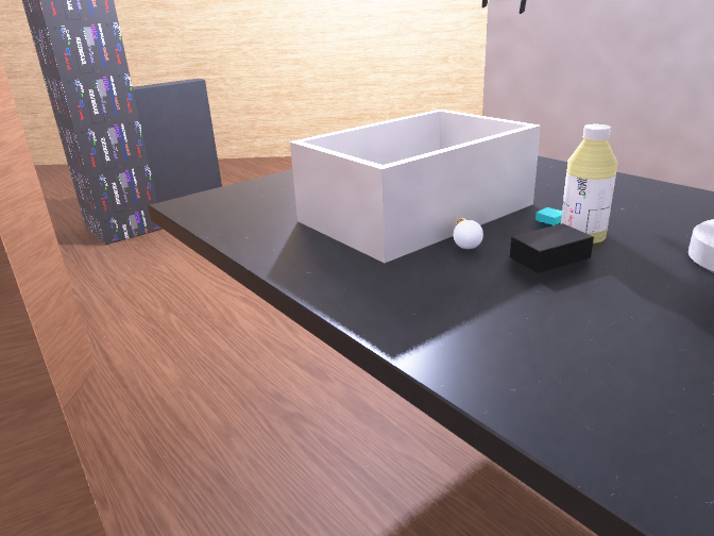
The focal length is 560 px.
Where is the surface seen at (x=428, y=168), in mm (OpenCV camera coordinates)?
(89, -123, 692)

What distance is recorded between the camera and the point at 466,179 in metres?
0.743

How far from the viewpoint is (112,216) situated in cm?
235.1

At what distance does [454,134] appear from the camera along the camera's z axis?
92.7cm

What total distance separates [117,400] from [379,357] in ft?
3.751

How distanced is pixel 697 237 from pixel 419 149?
0.439m

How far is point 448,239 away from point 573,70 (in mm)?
678

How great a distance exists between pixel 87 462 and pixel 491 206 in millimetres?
1046

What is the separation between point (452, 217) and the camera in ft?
2.459

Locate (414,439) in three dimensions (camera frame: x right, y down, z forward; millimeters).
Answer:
(131, 385, 1259)

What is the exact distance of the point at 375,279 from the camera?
25.97 inches

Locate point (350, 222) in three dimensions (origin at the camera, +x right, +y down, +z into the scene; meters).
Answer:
(-0.008, -0.059, 0.731)

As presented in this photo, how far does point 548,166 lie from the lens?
103.3 centimetres

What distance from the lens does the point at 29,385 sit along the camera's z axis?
79.8 centimetres

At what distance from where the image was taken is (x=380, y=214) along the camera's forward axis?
672mm

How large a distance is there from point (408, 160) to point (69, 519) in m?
0.788

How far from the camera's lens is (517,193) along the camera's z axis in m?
0.825

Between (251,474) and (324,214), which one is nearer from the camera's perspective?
(324,214)

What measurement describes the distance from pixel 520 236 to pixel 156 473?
0.949 meters
